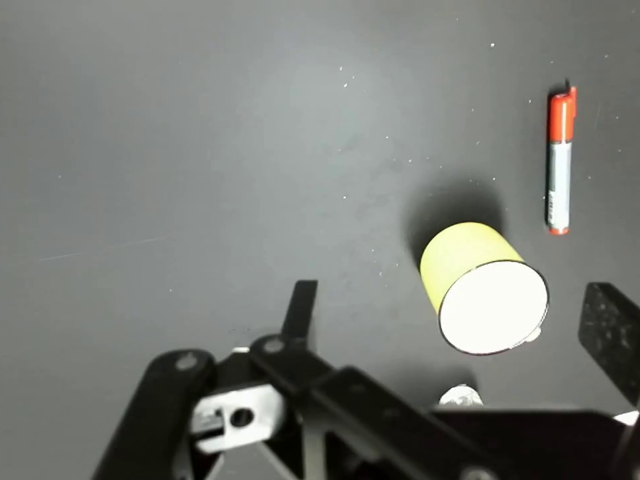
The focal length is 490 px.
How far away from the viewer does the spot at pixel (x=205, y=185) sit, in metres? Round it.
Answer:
0.42 metres.
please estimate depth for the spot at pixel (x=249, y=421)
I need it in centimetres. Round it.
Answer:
12 centimetres.
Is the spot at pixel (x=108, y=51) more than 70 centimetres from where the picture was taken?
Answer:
No.
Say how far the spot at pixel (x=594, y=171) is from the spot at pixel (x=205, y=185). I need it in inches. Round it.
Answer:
14 inches.
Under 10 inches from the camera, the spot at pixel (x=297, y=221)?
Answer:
No.
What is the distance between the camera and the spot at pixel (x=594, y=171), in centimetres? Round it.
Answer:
44 centimetres.
